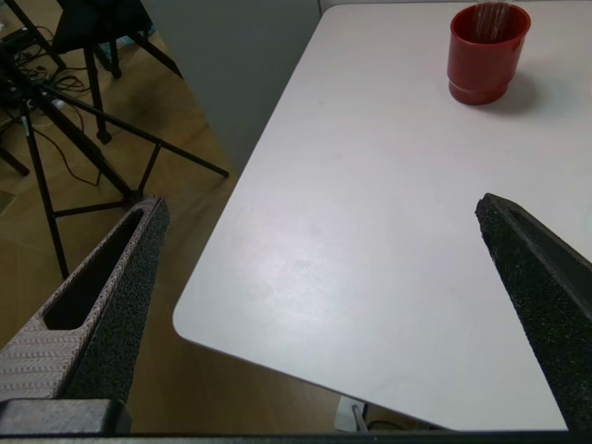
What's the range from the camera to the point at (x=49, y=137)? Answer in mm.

It's 2044 mm away.

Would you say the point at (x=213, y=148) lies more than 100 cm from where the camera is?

yes

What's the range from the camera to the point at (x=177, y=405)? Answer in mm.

That's 1179 mm.

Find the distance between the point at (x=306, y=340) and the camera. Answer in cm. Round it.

The depth is 39 cm.

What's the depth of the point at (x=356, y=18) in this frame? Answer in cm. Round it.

65 cm.

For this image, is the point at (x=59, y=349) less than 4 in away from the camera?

yes

